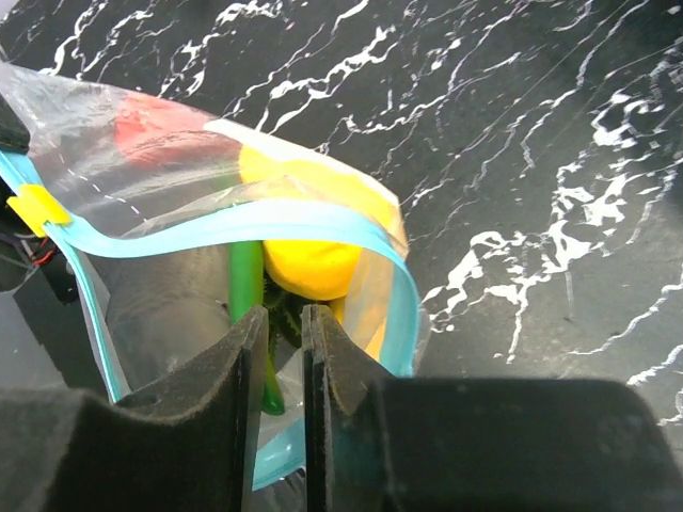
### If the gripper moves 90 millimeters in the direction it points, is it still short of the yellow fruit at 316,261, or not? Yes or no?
no

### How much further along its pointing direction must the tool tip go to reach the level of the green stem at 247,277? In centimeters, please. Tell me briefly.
The approach depth from the fingertips to the green stem at 247,277 is about 3.2 centimeters.

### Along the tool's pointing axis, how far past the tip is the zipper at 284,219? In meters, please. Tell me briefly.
To be level with the zipper at 284,219, the gripper must still advance 0.010 meters.

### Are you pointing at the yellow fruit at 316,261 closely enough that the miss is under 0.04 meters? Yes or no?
yes

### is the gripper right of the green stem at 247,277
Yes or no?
yes

